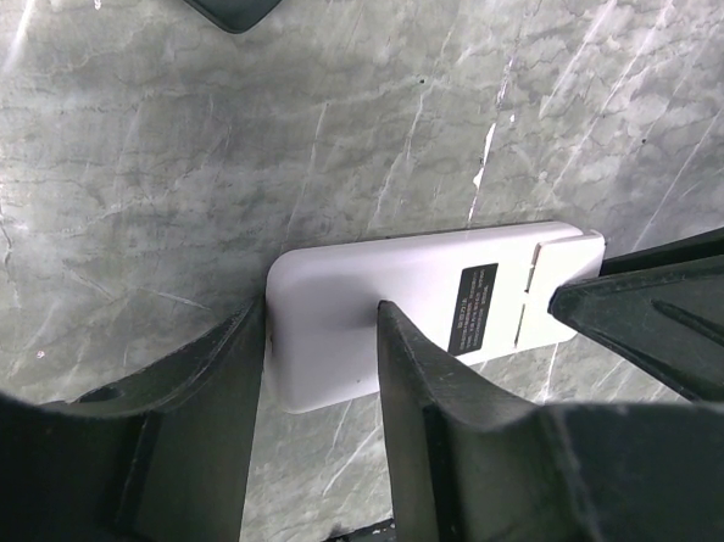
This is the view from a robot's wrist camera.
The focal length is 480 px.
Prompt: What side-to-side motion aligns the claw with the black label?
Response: right 54 millimetres

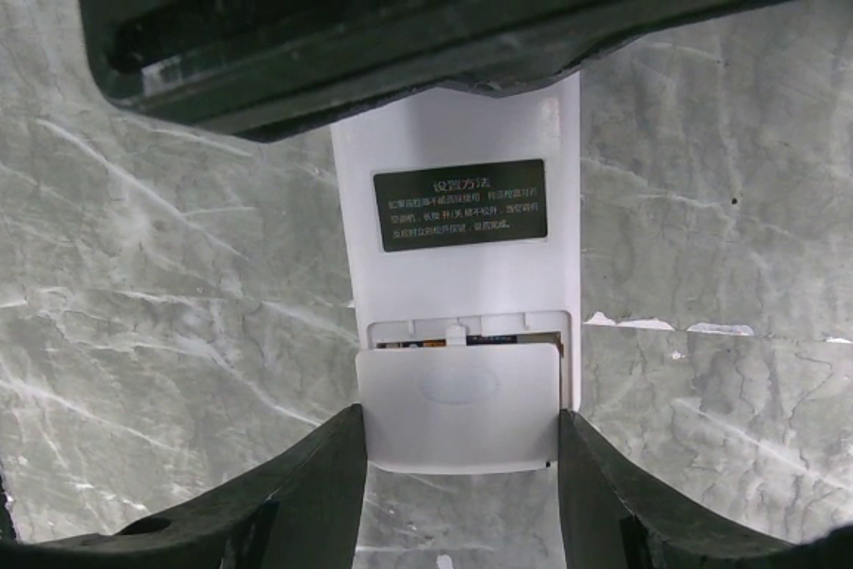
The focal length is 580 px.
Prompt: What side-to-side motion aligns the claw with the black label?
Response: right 7 millimetres

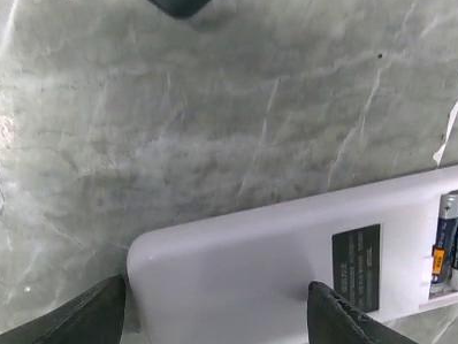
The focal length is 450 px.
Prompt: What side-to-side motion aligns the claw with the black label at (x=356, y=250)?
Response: right 46 millimetres

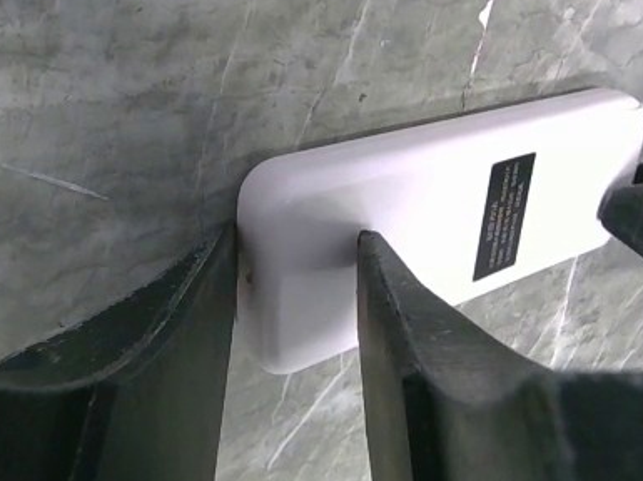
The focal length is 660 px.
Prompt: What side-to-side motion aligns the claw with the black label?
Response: right 55 millimetres

